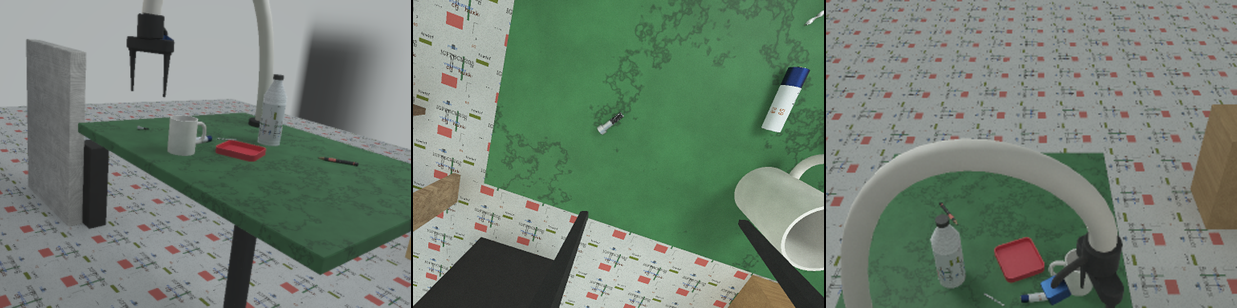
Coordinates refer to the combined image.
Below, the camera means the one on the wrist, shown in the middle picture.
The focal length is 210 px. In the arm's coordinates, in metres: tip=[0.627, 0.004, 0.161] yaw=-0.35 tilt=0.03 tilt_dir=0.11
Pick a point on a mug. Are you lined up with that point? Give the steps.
Mug: at (783, 208)
Going straight down, the gripper lands at: (647, 160)
Gap right in the picture ~ 0.120 m
Gap up in the picture ~ -0.018 m
Picture right, in the arm's axes = (cos(yaw), sin(yaw)) = (cos(-0.35), sin(-0.35)) = (0.939, -0.343)
Picture up, in the arm's axes = (-sin(yaw), cos(yaw)) = (0.343, 0.939)
Move = gap right * picture right + gap up * picture up = 0.120 * (0.939, -0.343) + (-0.018) * (0.343, 0.939) = (0.107, -0.058) m
Target = tip + move = (0.627, 0.004) + (0.107, -0.058) = (0.734, -0.054) m
Distance to move = sqrt(0.107**2 + (-0.058)**2) = 0.122 m
Lined up (within 0.02 m)? 0.122 >= 0.02, so no
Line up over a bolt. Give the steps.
Bolt: at (609, 124)
Going straight down, the gripper lands at: (647, 160)
Gap right in the picture ~ -0.047 m
Gap up in the picture ~ 0.046 m
Picture right, in the arm's axes = (cos(yaw), sin(yaw)) = (cos(-0.35), sin(-0.35)) = (0.939, -0.343)
Picture up, in the arm's axes = (-sin(yaw), cos(yaw)) = (0.343, 0.939)
Move = gap right * picture right + gap up * picture up = -0.047 * (0.939, -0.343) + 0.046 * (0.343, 0.939) = (-0.028, 0.059) m
Target = tip + move = (0.627, 0.004) + (-0.028, 0.059) = (0.599, 0.063) m
Distance to move = sqrt((-0.028)**2 + 0.059**2) = 0.065 m
Lined up already (within 0.02 m)? 0.065 >= 0.02, so no
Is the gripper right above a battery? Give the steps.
Battery: at (785, 98)
Going straight down, the gripper lands at: (647, 160)
Gap right in the picture ~ 0.135 m
Gap up in the picture ~ 0.078 m
Picture right, in the arm's axes = (cos(yaw), sin(yaw)) = (cos(-0.35), sin(-0.35)) = (0.939, -0.343)
Picture up, in the arm's axes = (-sin(yaw), cos(yaw)) = (0.343, 0.939)
Move = gap right * picture right + gap up * picture up = 0.135 * (0.939, -0.343) + 0.078 * (0.343, 0.939) = (0.154, 0.027) m
Target = tip + move = (0.627, 0.004) + (0.154, 0.027) = (0.781, 0.031) m
Distance to move = sqrt(0.154**2 + 0.027**2) = 0.156 m
Lined up (within 0.02 m)? 0.156 >= 0.02, so no
